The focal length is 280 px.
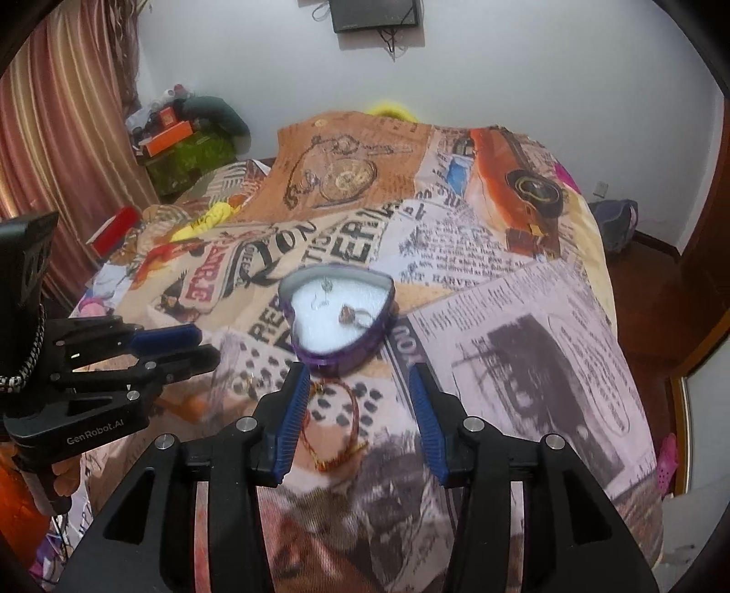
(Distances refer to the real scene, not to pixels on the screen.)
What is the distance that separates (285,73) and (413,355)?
1600 millimetres

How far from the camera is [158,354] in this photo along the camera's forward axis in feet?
0.513

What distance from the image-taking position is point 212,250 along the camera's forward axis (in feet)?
1.194

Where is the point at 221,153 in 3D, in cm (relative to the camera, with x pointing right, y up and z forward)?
(-82.7, 91.8, 143.1)

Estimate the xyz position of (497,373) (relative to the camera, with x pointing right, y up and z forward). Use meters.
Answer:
(0.108, -0.055, 0.191)

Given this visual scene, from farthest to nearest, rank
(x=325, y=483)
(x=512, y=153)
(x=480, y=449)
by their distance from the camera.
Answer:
(x=512, y=153), (x=325, y=483), (x=480, y=449)

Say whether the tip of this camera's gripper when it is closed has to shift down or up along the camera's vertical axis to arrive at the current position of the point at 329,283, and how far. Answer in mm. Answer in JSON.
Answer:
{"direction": "up", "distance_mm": 53}

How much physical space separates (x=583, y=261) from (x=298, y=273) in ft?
1.612

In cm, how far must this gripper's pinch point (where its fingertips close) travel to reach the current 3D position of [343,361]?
7.8

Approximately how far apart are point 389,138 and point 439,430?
2.287 ft

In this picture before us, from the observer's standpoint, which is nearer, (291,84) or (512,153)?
(512,153)

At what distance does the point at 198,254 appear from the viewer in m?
0.364

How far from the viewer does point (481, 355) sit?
0.205 m

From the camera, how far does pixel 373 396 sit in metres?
0.196

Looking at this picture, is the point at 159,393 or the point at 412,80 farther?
the point at 412,80

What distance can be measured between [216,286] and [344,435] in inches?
9.77

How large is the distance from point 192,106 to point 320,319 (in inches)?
64.16

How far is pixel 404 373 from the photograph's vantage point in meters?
0.204

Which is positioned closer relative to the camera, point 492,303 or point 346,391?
point 346,391

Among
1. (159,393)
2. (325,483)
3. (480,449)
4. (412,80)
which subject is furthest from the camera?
(412,80)

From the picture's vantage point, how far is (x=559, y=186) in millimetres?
469

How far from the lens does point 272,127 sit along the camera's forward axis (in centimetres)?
139.2

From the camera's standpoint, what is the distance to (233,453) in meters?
0.064

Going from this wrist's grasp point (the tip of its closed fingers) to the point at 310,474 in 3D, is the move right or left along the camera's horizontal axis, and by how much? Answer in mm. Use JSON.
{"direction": "left", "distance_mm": 29}

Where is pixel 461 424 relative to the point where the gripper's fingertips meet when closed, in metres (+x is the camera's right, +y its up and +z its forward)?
(0.031, -0.001, -0.053)

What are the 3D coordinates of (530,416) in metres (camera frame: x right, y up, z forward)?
(0.125, -0.083, 0.162)

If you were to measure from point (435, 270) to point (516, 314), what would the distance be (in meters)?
0.095
